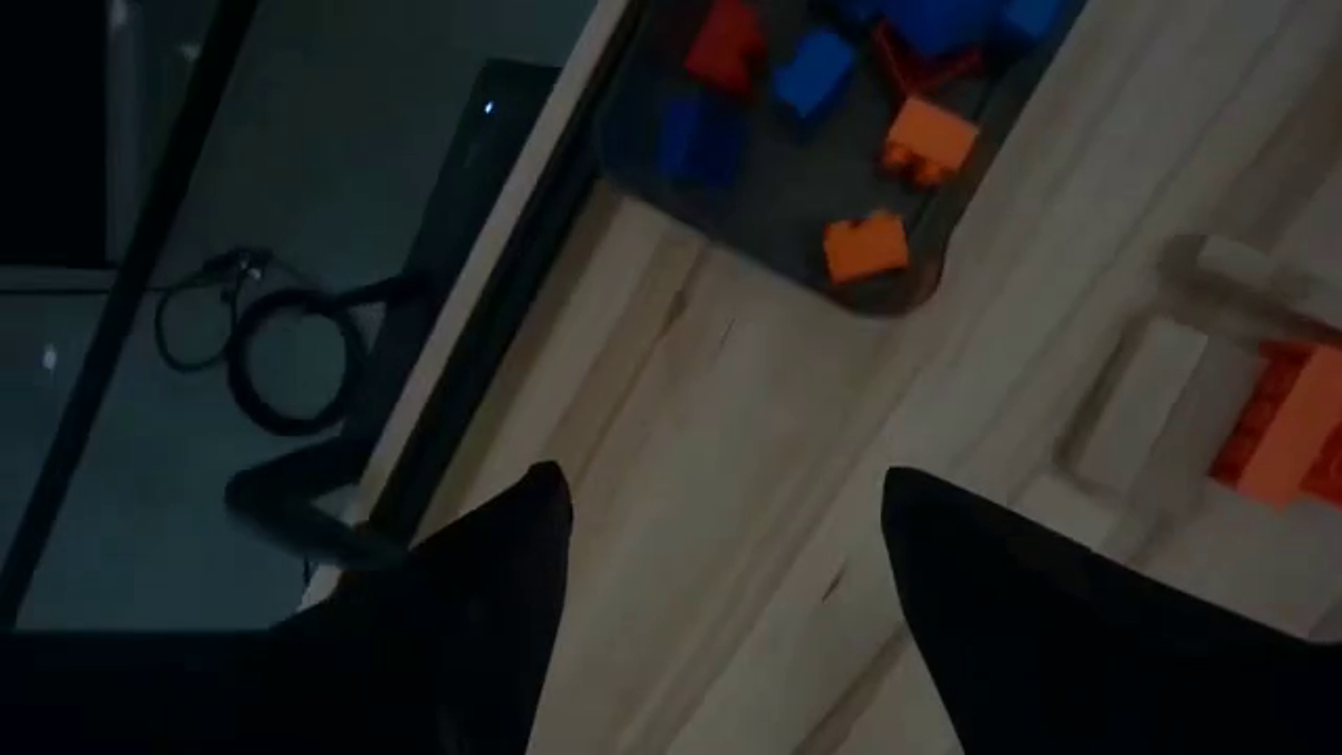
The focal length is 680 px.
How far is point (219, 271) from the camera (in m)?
1.297
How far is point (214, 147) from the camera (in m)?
1.273
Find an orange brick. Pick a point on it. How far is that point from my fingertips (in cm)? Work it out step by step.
Where the fingertips would meet: at (738, 502), depth: about 11.0 cm
Orange brick: at (864, 244), depth: about 27.0 cm
Forward = object depth - fingertip depth = 27.0 - 11.0 = 16.0 cm
Right of the fingertips: about 6.5 cm
Down from the fingertips: about -7.4 cm
Straight-line distance = sqrt(forward^2 + right^2 + down^2) = sqrt(16.0^2 + 6.5^2 + (-7.4)^2) = 18.8 cm
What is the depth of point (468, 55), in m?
1.166
